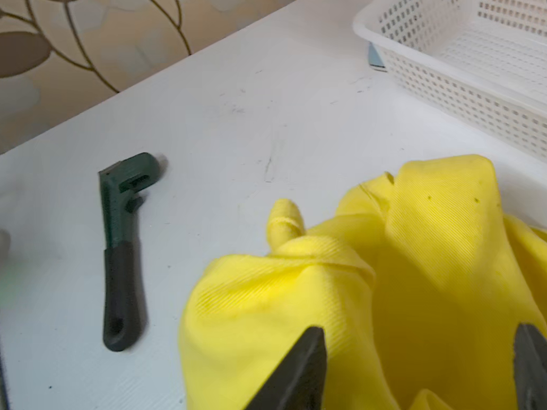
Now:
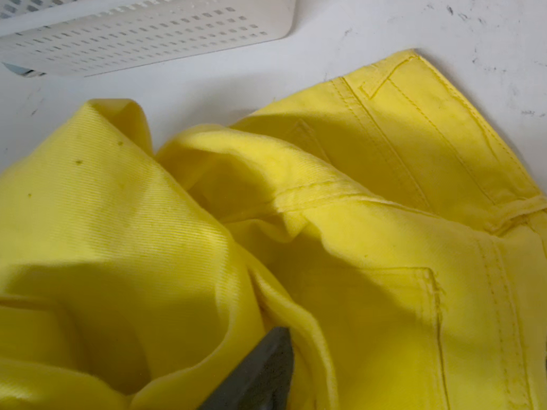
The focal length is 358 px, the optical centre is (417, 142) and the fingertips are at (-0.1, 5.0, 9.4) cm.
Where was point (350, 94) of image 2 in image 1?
out of view
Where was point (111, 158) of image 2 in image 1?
[492, 212]
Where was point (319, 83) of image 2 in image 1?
out of view
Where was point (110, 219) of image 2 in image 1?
[481, 256]
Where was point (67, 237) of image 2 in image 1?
[452, 248]
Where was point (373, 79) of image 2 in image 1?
out of view
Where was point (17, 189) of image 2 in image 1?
[419, 186]
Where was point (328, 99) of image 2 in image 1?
out of view
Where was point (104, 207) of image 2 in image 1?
[481, 245]
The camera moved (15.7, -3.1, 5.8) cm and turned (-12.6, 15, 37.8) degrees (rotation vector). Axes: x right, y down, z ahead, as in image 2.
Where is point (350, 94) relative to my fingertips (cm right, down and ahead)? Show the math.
Same point in image 1: out of view, so can't triangulate
Depth by eye ≈ 27.8 cm
Right of the camera ≈ -5.2 cm
Down from the camera ≈ -3.5 cm
Offset = (right, down, depth) - fingertips = (-5.2, -3.5, 27.8) - (-0.1, 5.0, 9.4) = (-5.1, -8.5, 18.4) cm
Would the fingertips close on that exact spot? no
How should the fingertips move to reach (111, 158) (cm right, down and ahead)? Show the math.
Same point in image 1: (492, 212)
Lens distortion: small
With the camera's turn undone = (492, 212) rotated by (12.6, -15, -37.8) degrees = (404, 108)
Shift in x = 404 - 111 = 293 px
Pixels from centre = 404 - 417 = -13 px
Depth = (focal length * move right - pixels from centre * move ahead) / shift = (358 * 15.7 - (-13) * 5.8) / 293 = (5620.6 - (-75.4)) / 293 = 5696 / 293 = 19.4 cm
Right of the camera = (x - centre x) * depth / focal length = (111 - 417) * 19.4 / 358 = -16.6 cm
Down from the camera = (y - centre y) * depth / focal length = (158 - 142) * 19.4 / 358 = 0.9 cm
Offset = (right, down, depth) - fingertips = (-16.6, 0.9, 19.4) - (-0.1, 5.0, 9.4) = (-16.5, -4.1, 10.0) cm
Would the fingertips close on that exact spot? no
